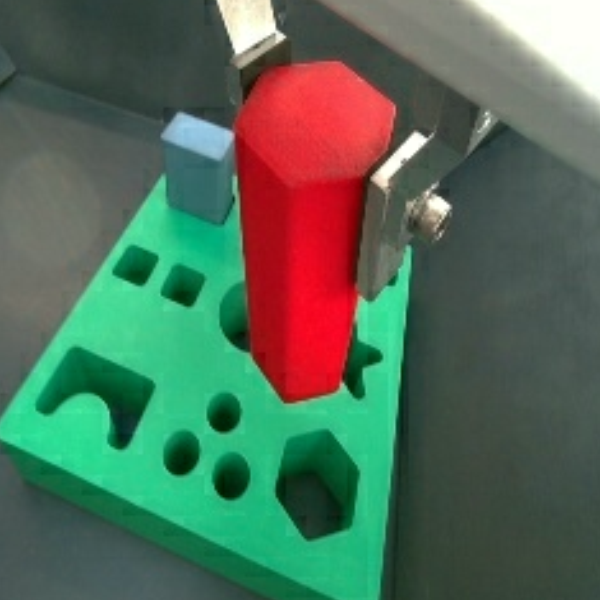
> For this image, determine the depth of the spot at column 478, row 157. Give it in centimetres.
42.0 cm
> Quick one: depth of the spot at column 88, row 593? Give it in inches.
9.4 in
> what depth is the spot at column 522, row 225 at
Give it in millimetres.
334 mm
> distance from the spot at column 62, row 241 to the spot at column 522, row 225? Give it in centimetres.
40.9 cm
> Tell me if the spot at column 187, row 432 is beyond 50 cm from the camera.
Nope
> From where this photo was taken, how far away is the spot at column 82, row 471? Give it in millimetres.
224 mm
